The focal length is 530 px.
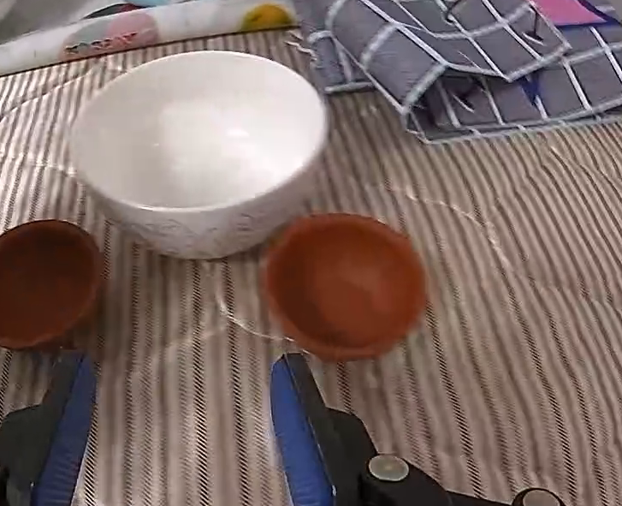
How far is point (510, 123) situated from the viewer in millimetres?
331

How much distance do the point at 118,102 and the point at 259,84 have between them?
77 millimetres

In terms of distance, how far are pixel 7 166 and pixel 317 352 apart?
238mm

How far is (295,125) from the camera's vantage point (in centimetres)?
25.7

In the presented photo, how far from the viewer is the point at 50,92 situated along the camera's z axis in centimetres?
34.5

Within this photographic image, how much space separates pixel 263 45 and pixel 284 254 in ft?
0.702

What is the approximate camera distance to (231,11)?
0.366 metres

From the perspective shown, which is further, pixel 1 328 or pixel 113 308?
pixel 113 308

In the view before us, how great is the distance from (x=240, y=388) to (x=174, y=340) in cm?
3.9

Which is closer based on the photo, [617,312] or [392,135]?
[617,312]

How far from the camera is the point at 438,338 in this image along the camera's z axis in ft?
0.794

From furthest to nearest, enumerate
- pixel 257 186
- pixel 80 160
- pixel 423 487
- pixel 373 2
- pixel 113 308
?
pixel 373 2
pixel 257 186
pixel 113 308
pixel 80 160
pixel 423 487

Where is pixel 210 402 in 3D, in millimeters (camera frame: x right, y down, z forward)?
(-42, 65, 218)

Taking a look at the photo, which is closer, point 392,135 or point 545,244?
point 545,244

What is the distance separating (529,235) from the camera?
0.921ft

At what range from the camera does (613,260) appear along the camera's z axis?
27.3 centimetres

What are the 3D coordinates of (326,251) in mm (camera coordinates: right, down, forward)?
(7, -1, 244)

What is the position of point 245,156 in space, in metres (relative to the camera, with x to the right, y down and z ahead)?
(-0.034, -0.052, 0.279)

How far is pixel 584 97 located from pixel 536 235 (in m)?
0.135

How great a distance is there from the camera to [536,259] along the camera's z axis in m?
0.271

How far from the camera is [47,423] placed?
0.261 feet

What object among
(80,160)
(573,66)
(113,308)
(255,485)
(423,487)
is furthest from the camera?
(573,66)

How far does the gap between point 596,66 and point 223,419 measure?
347mm
